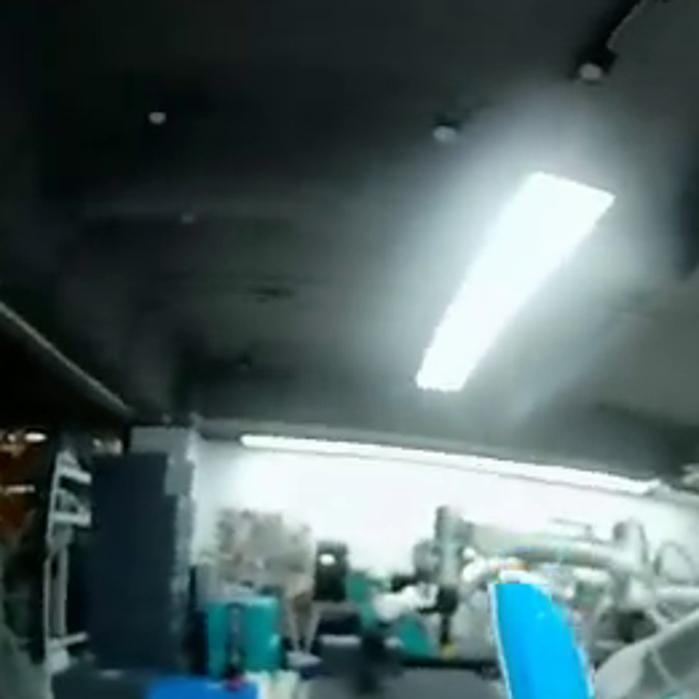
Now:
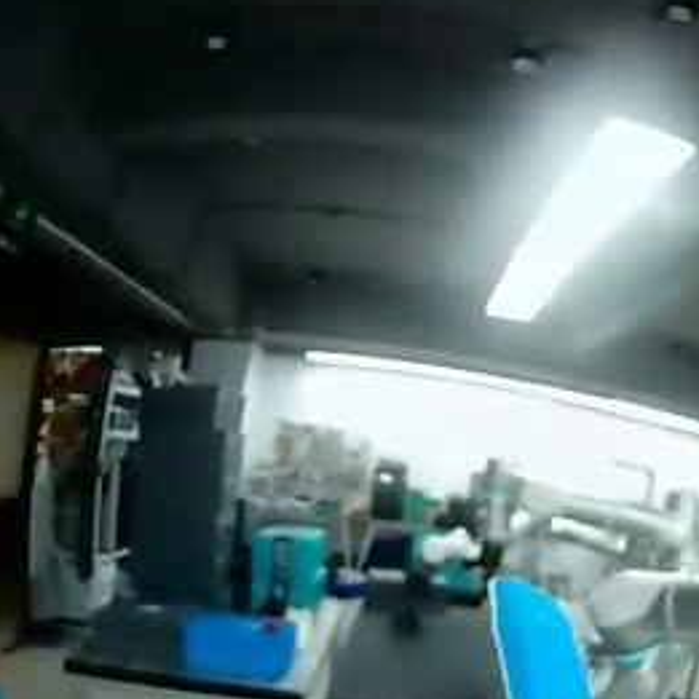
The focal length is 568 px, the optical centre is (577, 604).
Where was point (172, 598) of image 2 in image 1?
[131, 664]
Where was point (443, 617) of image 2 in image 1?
[400, 678]
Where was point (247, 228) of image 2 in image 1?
[183, 310]
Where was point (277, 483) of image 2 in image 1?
[221, 569]
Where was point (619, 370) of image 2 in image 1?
[551, 436]
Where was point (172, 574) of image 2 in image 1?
[128, 648]
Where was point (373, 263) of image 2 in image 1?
[306, 343]
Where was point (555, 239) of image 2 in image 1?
[483, 300]
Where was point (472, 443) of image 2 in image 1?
[408, 522]
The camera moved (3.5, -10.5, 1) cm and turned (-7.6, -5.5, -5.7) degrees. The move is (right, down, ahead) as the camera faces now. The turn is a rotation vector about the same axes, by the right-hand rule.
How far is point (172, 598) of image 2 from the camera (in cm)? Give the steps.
Match in image 1: (131, 664)
Lens distortion: too large to triangulate
Depth ≈ 145.7 cm
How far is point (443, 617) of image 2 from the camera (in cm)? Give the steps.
Match in image 1: (400, 678)
Lens distortion: too large to triangulate
Depth ≈ 222.2 cm
